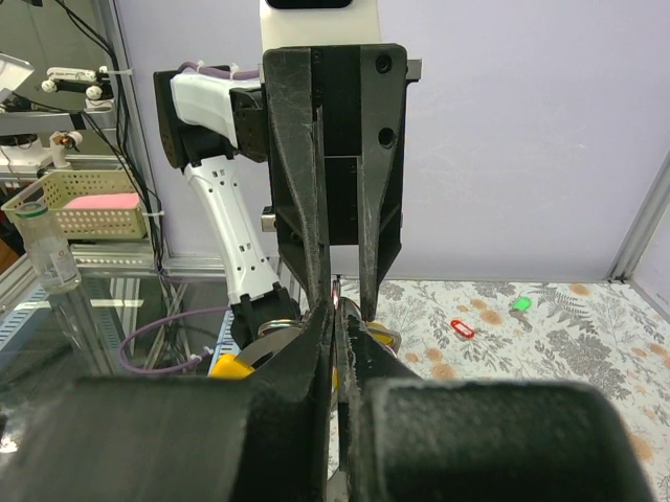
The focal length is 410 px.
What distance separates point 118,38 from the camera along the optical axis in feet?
2.103

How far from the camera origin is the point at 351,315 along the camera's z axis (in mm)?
123

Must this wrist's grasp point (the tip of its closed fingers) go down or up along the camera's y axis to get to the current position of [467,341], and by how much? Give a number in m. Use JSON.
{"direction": "down", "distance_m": 0.130}

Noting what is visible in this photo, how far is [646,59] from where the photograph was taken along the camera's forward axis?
0.690 meters

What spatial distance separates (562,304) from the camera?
804mm

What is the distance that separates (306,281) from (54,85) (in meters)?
1.856

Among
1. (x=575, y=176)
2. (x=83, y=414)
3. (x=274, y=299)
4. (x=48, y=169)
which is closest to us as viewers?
(x=83, y=414)

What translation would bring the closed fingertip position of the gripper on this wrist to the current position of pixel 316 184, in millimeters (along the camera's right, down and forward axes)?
(-9, -49, 28)

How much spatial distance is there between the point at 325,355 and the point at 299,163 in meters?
0.108

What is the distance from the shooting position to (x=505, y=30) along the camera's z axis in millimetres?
662

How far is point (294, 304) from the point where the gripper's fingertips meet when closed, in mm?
436

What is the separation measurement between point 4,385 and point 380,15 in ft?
2.630

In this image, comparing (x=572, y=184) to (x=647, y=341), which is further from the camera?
(x=572, y=184)

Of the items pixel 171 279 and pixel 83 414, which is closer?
pixel 83 414

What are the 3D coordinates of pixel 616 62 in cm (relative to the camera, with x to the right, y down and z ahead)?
(47.3, -33.1, 69.1)

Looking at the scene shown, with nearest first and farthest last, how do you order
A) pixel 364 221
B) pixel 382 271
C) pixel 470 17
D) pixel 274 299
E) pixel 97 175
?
pixel 364 221, pixel 382 271, pixel 274 299, pixel 470 17, pixel 97 175

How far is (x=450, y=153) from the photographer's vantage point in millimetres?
776

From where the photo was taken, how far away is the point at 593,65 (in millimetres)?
694

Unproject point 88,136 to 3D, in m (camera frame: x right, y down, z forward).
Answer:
(-0.756, -0.361, 1.225)

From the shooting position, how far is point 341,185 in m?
0.212

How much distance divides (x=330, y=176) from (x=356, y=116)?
0.032 meters

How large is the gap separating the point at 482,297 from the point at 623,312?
0.905 ft

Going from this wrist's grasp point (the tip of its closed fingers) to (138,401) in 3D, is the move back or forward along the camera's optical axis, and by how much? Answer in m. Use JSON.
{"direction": "back", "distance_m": 0.116}

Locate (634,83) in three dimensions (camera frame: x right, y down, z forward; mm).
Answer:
(519, -303, 710)

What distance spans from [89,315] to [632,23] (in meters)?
1.045

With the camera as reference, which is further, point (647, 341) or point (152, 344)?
point (647, 341)

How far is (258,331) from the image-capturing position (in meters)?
0.528
